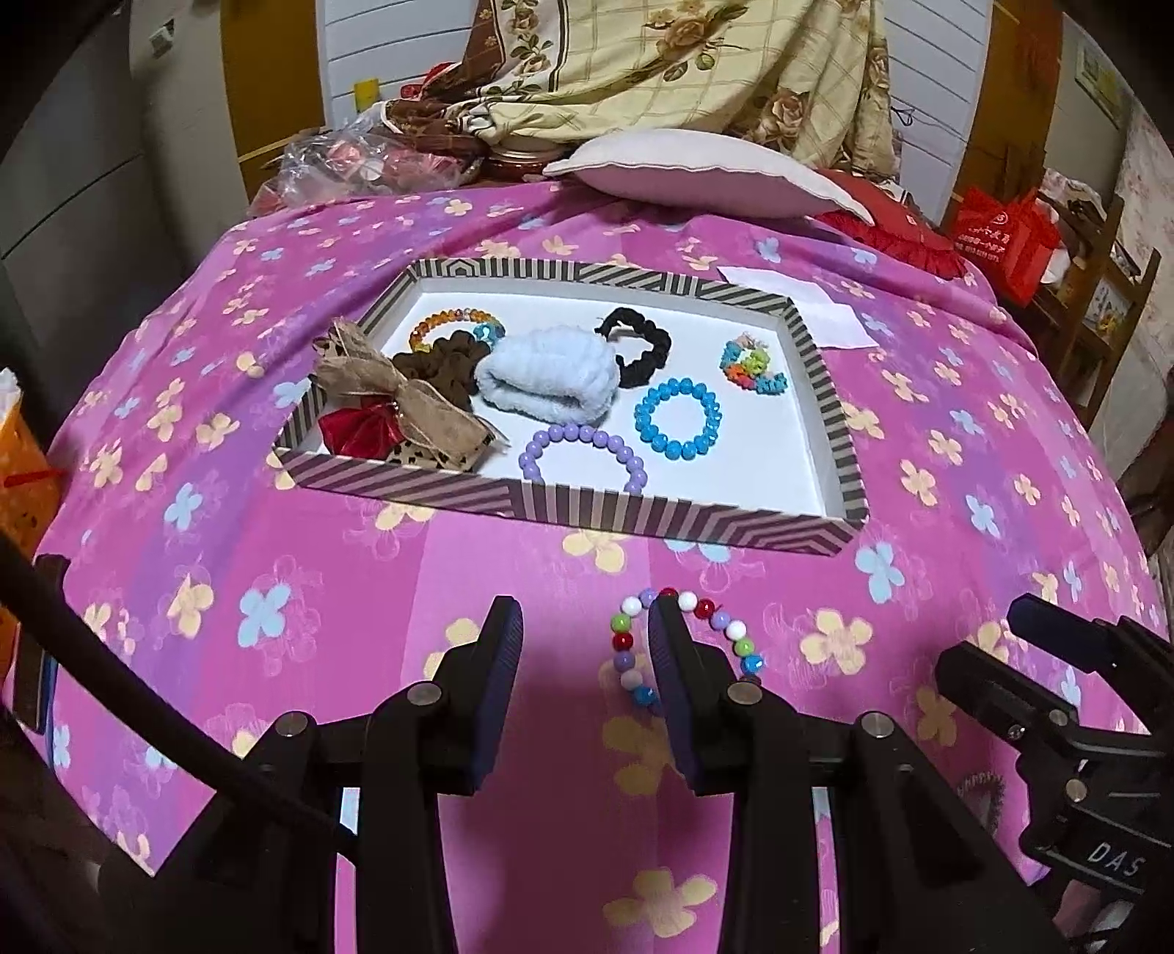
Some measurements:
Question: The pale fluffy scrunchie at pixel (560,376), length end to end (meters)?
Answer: That's around 0.087 m.

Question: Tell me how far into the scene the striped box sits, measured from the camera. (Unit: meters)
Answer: Roughly 0.215 m.

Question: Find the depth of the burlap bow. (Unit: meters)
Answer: Roughly 0.224 m.

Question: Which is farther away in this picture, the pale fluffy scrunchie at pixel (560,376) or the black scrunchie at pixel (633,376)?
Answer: The black scrunchie, I'd say.

